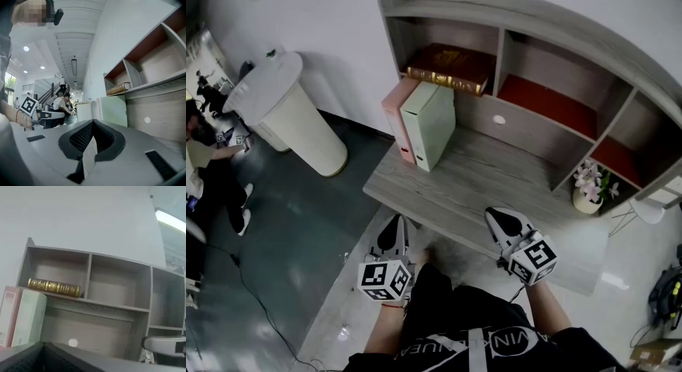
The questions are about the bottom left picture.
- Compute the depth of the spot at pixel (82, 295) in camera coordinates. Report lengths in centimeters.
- 50.1 cm.
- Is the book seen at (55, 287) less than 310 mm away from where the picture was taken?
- no
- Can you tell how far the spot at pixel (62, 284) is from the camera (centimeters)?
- About 44.0 cm from the camera.
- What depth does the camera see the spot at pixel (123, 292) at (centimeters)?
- That's 66.5 cm.
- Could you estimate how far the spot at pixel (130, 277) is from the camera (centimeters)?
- The spot at pixel (130, 277) sits about 69.6 cm away.
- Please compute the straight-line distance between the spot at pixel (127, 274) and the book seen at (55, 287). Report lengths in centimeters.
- It's about 43.9 cm.
